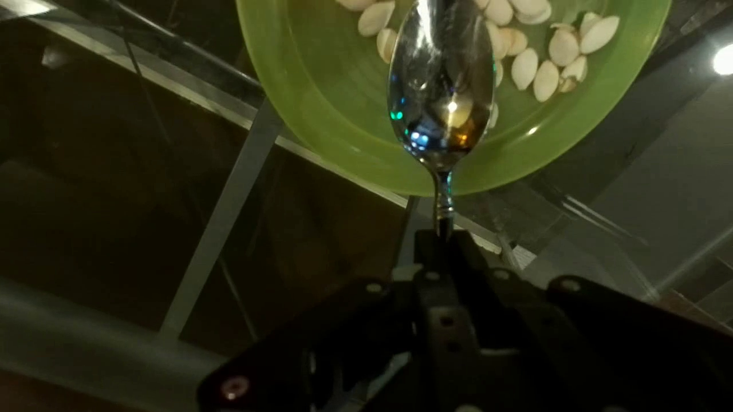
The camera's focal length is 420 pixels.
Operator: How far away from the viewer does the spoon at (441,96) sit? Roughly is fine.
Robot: 0.16 m
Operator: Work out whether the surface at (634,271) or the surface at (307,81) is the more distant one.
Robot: the surface at (634,271)
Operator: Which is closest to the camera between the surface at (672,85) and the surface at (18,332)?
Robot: the surface at (672,85)
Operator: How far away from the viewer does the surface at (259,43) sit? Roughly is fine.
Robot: 0.19 m
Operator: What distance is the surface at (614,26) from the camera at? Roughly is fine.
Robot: 0.20 m
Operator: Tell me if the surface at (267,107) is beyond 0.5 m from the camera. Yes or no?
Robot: no
